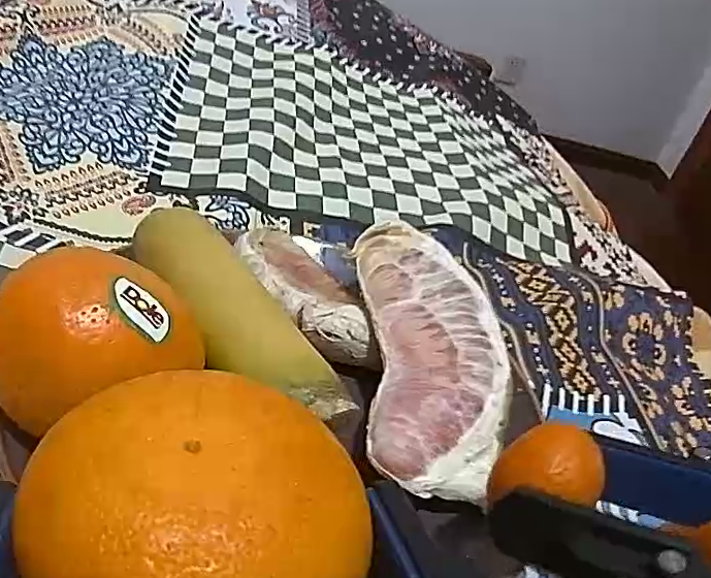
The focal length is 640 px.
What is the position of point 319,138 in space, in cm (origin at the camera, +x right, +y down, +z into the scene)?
(-2.0, -9.3, 38.9)

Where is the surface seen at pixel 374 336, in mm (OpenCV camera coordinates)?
(7, 18, 236)

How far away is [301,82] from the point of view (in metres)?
0.42

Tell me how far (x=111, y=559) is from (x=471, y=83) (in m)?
0.56

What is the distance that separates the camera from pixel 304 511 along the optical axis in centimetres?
9.1

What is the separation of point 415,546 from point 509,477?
62mm

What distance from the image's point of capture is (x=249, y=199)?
1.036 ft

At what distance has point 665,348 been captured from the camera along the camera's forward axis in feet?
1.15

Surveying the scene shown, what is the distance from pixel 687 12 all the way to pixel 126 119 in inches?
80.16

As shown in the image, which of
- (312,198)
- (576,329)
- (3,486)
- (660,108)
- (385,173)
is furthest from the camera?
(660,108)

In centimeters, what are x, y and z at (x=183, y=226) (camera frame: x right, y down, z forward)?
(-6.5, -2.4, 23.4)

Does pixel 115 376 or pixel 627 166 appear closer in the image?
pixel 115 376

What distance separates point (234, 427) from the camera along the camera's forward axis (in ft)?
0.32

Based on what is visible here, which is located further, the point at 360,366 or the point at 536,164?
the point at 536,164

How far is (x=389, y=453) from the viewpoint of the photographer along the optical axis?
0.19 m

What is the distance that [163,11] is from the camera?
1.325 feet

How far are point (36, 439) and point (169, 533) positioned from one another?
0.10 metres

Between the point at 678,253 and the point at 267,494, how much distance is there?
2.14 metres

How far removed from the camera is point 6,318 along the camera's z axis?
0.15 m

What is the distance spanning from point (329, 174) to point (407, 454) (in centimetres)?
20.5

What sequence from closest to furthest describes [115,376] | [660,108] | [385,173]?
[115,376], [385,173], [660,108]

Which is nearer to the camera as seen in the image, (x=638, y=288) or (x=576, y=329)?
(x=576, y=329)

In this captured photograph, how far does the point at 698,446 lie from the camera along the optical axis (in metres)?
0.30
